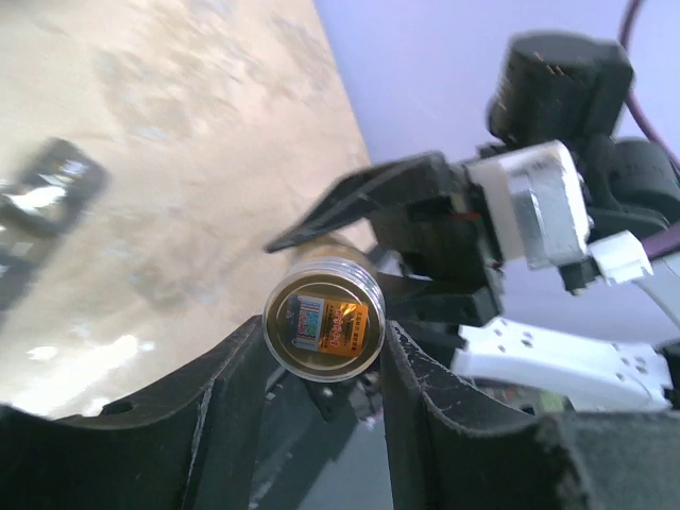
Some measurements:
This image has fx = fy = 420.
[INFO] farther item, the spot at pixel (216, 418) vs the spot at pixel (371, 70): spot at pixel (371, 70)
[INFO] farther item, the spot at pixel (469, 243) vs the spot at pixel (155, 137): spot at pixel (155, 137)
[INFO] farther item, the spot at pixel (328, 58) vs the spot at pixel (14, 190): spot at pixel (328, 58)
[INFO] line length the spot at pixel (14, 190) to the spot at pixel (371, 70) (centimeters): 54.6
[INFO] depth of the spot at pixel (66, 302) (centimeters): 28.0
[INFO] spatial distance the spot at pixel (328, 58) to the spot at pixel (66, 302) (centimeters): 50.5
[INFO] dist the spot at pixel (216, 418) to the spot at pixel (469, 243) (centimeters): 18.8
